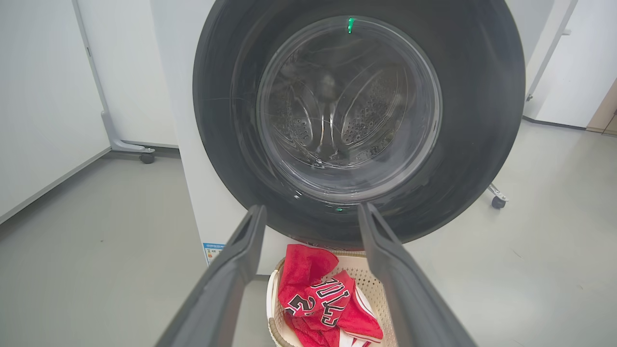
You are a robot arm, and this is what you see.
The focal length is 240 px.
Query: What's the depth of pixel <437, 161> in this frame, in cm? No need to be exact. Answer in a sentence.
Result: The camera is separated from pixel <437, 161> by 37 centimeters.
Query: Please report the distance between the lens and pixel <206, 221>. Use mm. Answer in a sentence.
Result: The depth of pixel <206, 221> is 520 millimeters.
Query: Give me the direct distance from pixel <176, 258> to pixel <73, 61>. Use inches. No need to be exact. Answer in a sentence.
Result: Taking depth into account, pixel <176, 258> and pixel <73, 61> are 31 inches apart.
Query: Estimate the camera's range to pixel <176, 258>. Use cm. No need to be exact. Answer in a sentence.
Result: Pixel <176, 258> lies at roughly 66 centimeters from the camera.
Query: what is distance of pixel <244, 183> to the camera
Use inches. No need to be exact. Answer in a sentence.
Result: Pixel <244, 183> is at a depth of 17 inches.
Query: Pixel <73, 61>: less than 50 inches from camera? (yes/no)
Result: Yes.
